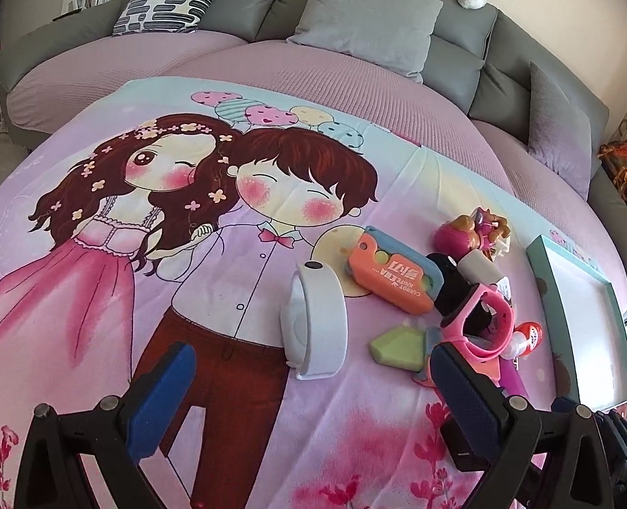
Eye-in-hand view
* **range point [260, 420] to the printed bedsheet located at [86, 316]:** 4.7 inches
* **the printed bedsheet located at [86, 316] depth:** 4.8 inches
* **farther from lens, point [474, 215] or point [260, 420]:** point [474, 215]
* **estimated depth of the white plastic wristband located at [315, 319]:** 4.8 inches
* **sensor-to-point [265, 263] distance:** 7.3 inches
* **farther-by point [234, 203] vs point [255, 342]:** 2.2 inches
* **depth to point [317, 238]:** 8.2 inches
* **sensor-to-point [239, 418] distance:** 4.8 inches
